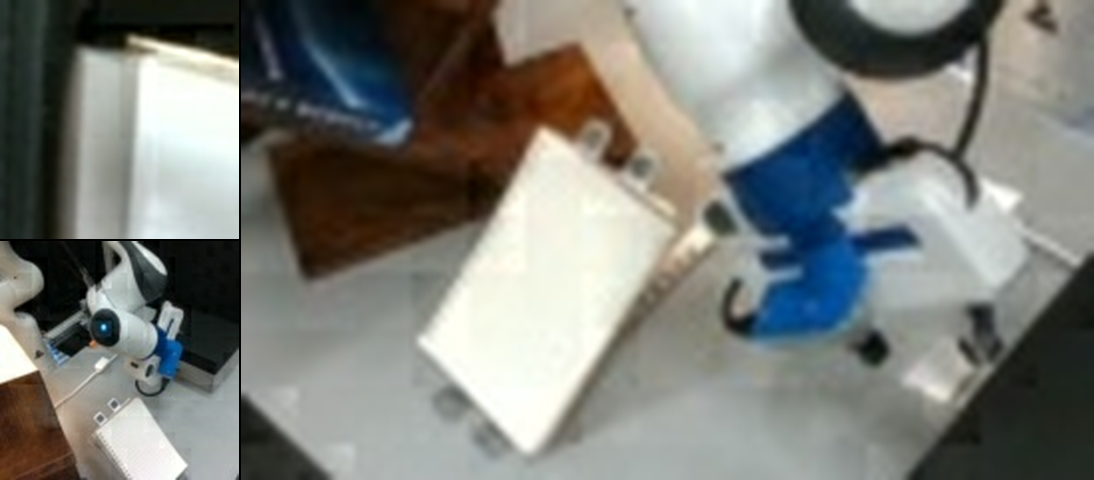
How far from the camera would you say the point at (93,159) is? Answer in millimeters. 90
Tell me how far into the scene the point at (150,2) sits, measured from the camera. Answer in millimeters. 92
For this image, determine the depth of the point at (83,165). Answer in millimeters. 91
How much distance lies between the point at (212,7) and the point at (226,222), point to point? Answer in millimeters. 35
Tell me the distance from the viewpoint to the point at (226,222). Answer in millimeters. 76
